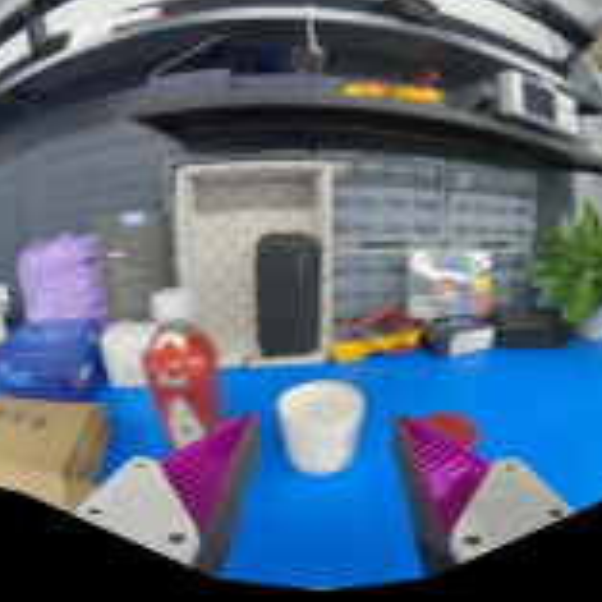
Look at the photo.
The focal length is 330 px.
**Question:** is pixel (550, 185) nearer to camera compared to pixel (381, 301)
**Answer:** no

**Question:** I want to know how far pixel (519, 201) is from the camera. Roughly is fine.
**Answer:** 660 millimetres

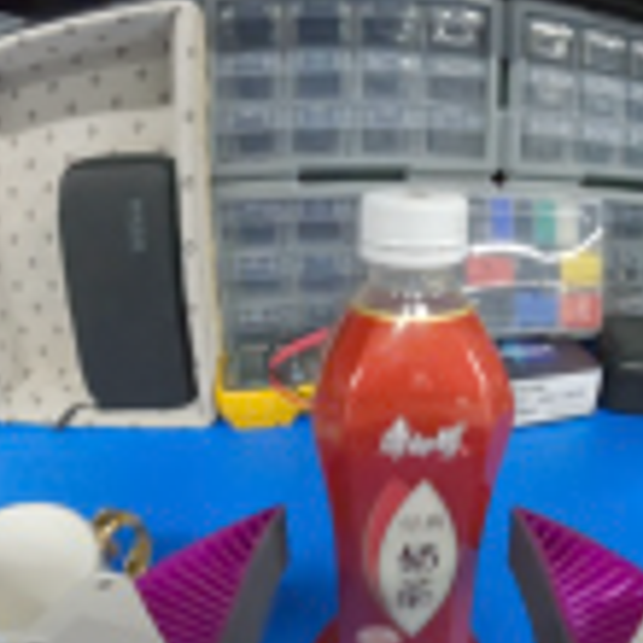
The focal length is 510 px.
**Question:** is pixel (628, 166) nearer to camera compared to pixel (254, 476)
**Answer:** no

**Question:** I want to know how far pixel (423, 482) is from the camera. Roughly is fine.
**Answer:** 137 millimetres

